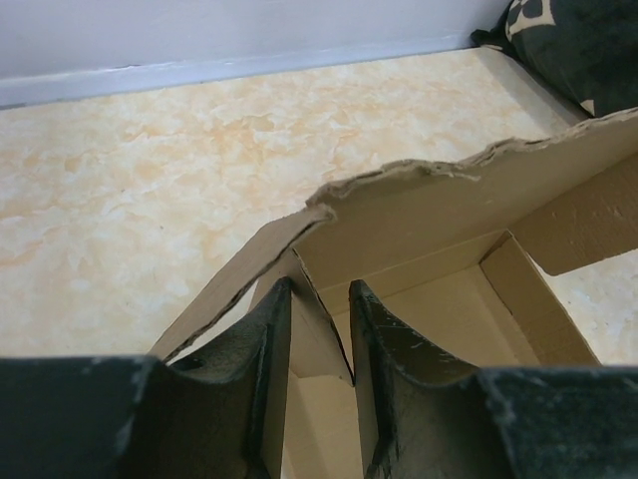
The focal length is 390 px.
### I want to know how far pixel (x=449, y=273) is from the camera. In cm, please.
38.0 centimeters

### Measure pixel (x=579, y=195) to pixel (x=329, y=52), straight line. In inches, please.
15.6 inches

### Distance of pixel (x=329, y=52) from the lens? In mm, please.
542 millimeters

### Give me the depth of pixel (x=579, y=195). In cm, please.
26.9 centimeters

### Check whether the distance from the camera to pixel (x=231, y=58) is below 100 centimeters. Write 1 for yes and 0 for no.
1

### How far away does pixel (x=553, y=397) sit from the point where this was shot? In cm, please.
3.2 centimeters

